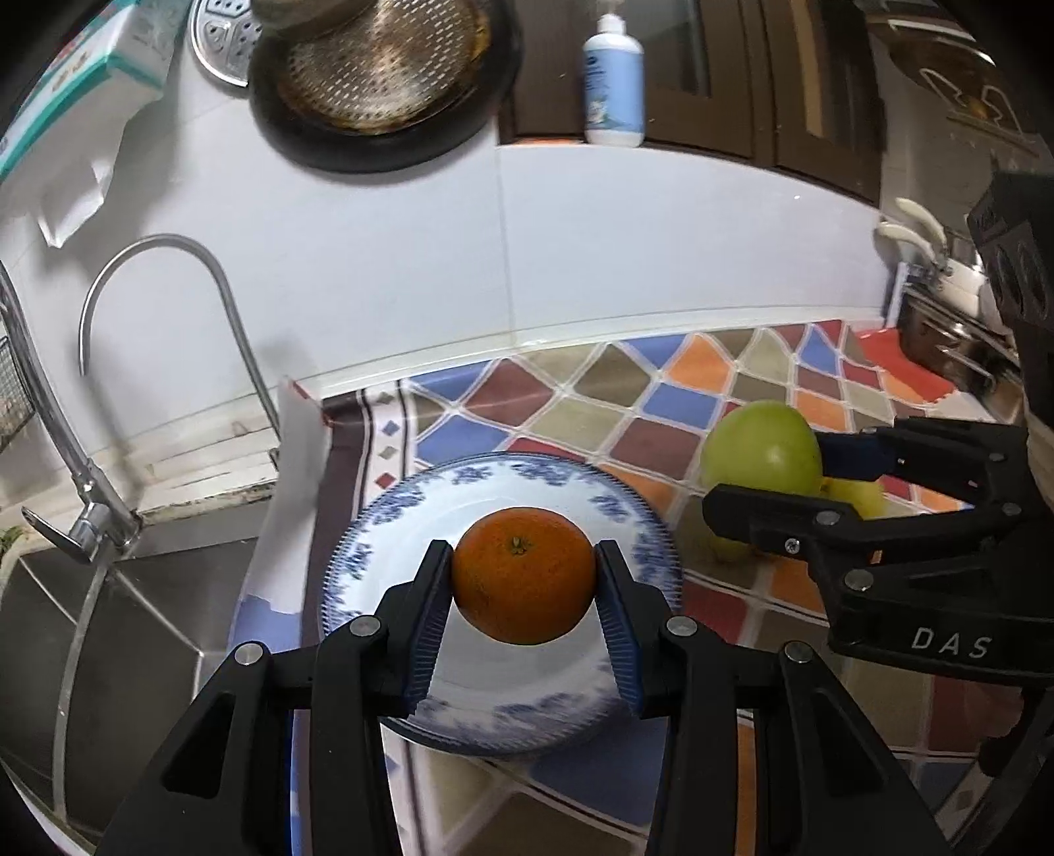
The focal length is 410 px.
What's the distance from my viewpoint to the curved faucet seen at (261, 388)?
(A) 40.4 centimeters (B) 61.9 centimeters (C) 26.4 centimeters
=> (C) 26.4 centimeters
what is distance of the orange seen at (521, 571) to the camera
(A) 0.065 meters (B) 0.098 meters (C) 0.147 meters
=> (B) 0.098 meters
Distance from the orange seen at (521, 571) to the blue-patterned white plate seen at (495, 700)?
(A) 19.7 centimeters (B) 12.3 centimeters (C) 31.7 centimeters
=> (B) 12.3 centimeters
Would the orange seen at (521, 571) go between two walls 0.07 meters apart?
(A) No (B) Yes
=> (B) Yes
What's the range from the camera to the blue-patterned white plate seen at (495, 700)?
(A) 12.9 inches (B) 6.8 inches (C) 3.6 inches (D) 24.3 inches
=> (B) 6.8 inches
